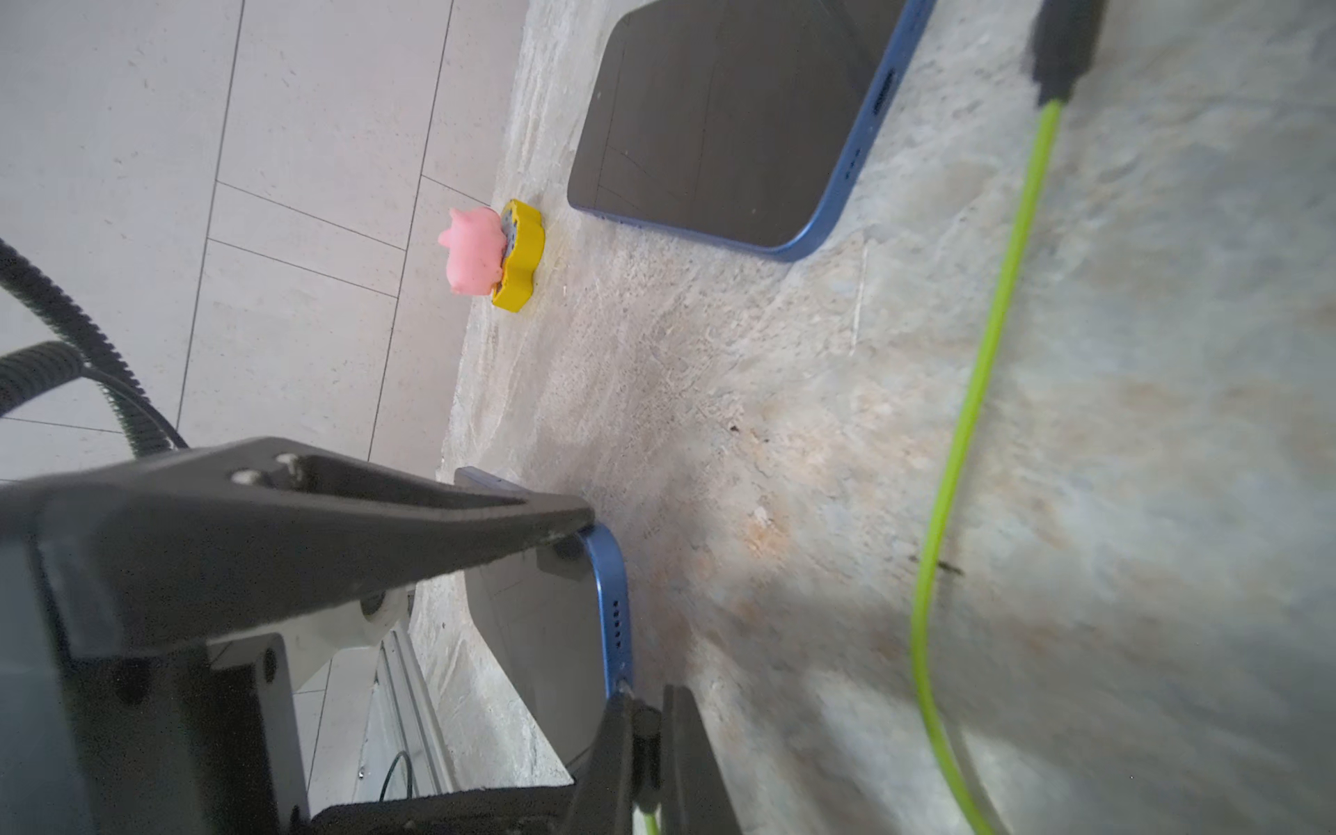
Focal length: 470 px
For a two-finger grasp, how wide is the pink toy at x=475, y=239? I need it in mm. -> 29
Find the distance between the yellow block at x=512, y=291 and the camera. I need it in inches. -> 10.4
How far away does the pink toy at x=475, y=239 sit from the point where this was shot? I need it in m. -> 0.253
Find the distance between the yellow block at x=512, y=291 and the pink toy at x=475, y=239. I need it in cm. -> 3.1
